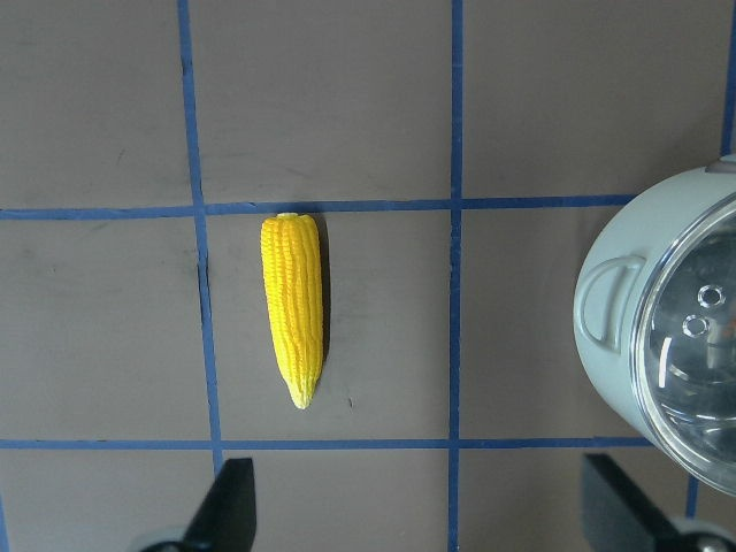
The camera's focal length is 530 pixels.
Q: Distance-wise, which is closer to the fingertips: the corn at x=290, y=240 or the lid?
A: The corn
